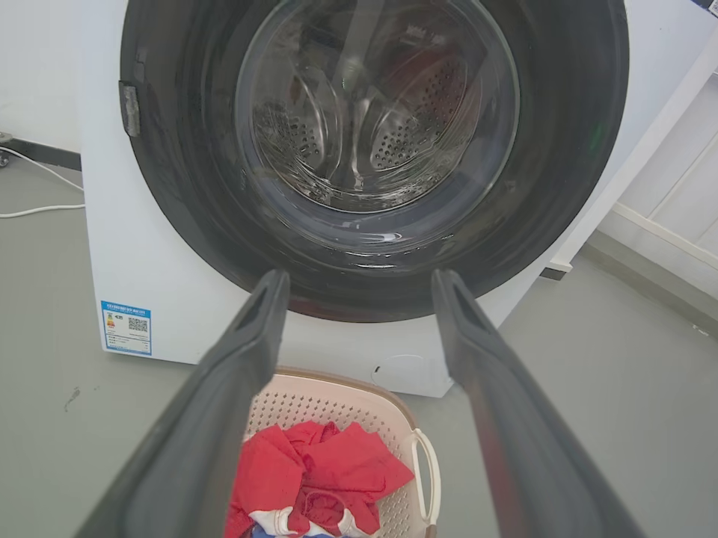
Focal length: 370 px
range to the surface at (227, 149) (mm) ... 401
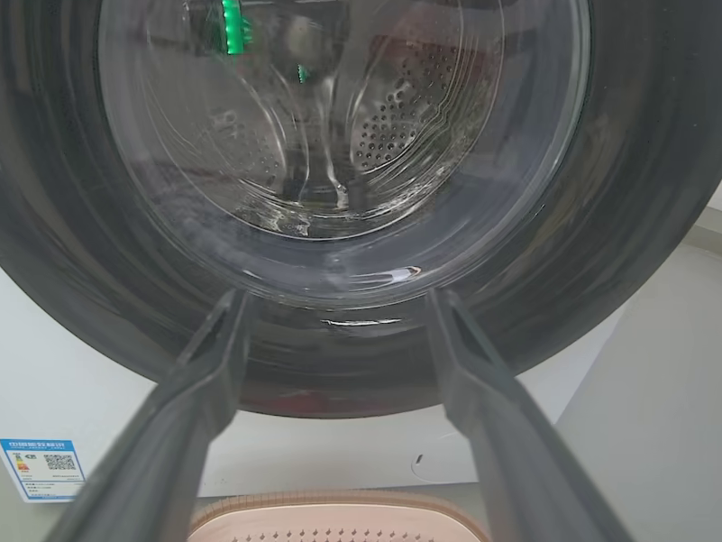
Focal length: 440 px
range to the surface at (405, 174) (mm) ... 380
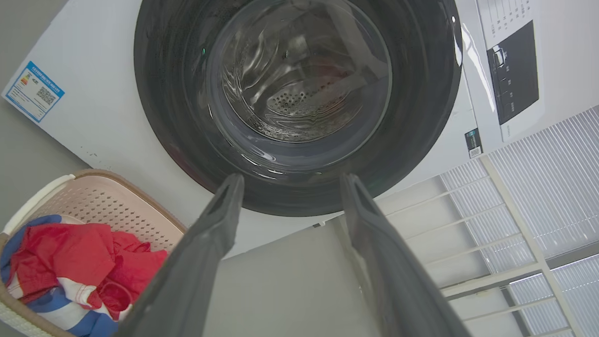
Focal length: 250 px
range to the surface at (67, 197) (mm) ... 409
